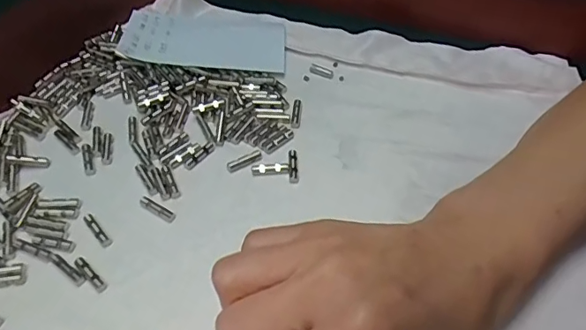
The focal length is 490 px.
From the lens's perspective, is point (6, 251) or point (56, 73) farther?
point (56, 73)

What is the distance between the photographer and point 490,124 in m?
0.29

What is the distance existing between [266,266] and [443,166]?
0.13 meters

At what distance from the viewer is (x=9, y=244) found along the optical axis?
0.24m

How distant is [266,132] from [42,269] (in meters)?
0.13

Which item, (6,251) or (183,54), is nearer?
(6,251)

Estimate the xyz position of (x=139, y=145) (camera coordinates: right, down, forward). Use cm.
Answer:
(-8.6, -1.1, 27.7)

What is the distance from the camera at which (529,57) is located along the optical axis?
328 millimetres

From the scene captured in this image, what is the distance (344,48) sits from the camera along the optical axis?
0.34 meters

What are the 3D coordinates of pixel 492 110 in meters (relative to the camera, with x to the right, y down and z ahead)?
(0.120, -0.033, 0.296)

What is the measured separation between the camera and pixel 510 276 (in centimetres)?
19.5

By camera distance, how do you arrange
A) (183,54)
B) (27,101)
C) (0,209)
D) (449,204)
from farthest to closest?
(183,54) > (27,101) > (0,209) > (449,204)

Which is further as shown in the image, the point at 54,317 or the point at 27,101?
the point at 27,101

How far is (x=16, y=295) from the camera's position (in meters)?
0.22

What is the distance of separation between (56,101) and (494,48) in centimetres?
28.3

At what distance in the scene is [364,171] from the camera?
0.27m

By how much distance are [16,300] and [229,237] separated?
3.86 inches

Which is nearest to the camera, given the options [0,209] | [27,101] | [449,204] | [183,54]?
[449,204]

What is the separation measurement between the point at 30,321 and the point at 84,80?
0.15 metres

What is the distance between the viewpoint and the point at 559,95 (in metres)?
0.30

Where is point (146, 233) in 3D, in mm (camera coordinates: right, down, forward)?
(-73, 34, 244)

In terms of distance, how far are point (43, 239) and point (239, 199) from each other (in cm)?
9.6

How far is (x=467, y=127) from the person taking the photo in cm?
28.8
